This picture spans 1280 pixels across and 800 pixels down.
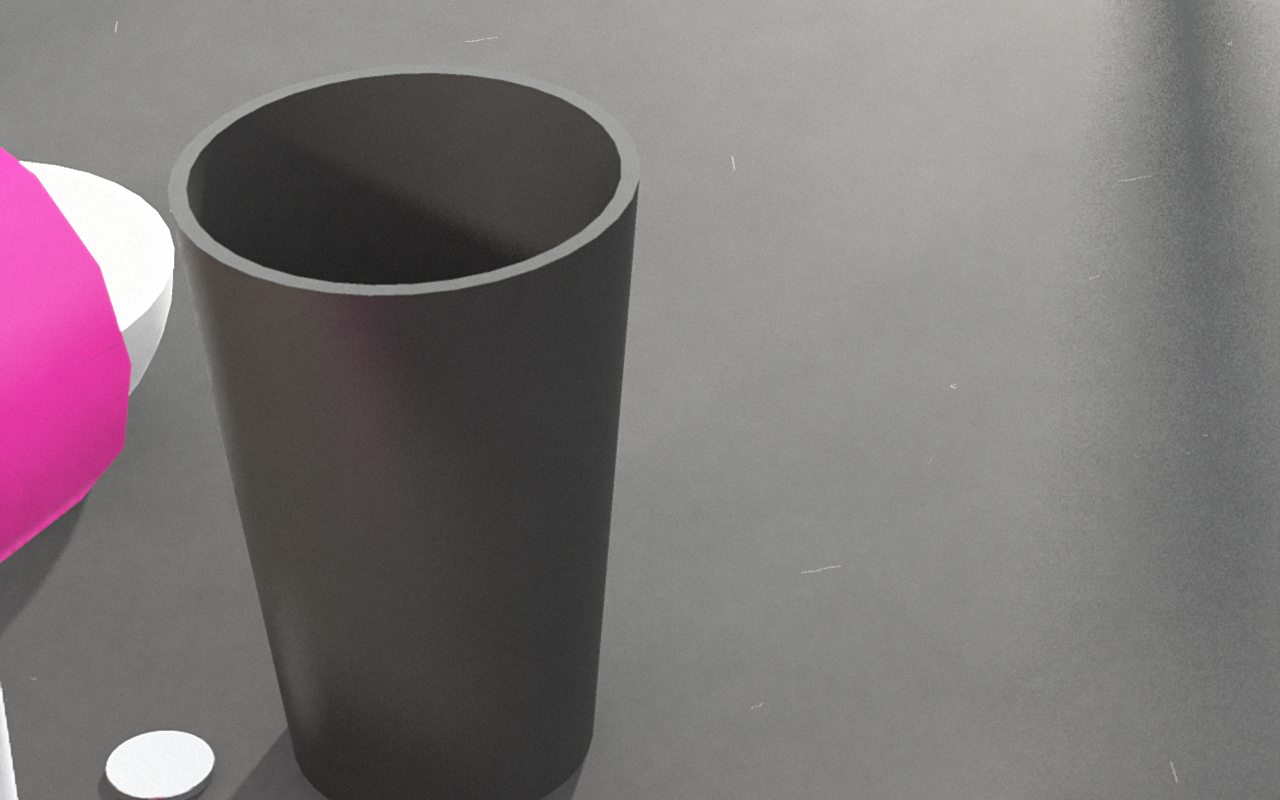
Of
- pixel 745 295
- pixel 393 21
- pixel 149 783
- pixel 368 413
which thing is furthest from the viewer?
pixel 393 21

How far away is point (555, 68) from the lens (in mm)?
889

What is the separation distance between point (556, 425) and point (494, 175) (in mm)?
59

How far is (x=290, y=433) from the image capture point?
605 mm

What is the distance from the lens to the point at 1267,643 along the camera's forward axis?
69.0 centimetres

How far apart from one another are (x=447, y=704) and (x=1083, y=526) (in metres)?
0.149

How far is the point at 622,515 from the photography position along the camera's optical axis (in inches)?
28.77

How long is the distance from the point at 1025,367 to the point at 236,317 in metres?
0.225

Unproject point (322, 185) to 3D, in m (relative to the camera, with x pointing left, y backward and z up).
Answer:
(0.054, -0.648, 0.037)

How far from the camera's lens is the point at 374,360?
59.0 centimetres

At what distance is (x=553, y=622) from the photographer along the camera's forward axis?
635 millimetres

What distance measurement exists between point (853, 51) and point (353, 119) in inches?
10.53

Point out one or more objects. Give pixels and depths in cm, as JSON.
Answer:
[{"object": "cup", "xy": [420, 411], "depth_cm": 59.6}]

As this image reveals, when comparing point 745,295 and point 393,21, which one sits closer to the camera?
point 745,295

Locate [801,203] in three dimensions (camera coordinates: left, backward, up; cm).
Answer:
(-3.5, -83.1, 4.3)

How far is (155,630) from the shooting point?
703 mm

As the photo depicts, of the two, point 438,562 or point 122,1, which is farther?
point 122,1

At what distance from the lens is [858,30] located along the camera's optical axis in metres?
0.901
